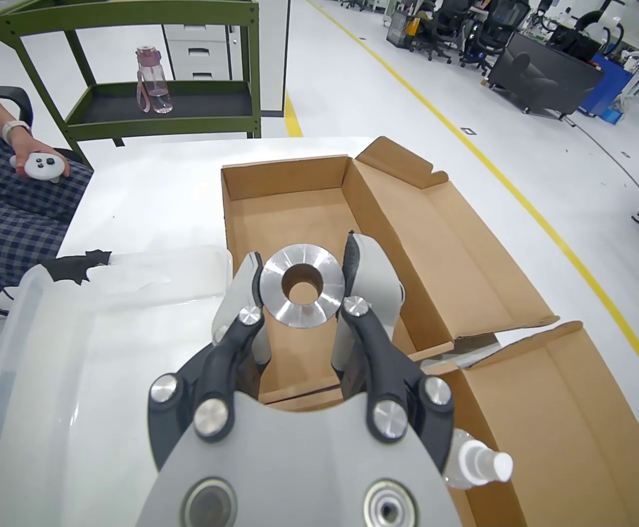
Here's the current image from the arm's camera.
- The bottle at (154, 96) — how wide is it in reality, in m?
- 0.10 meters
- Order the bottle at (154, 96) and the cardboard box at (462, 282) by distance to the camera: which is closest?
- the cardboard box
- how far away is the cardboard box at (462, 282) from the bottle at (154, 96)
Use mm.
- 1171 millimeters
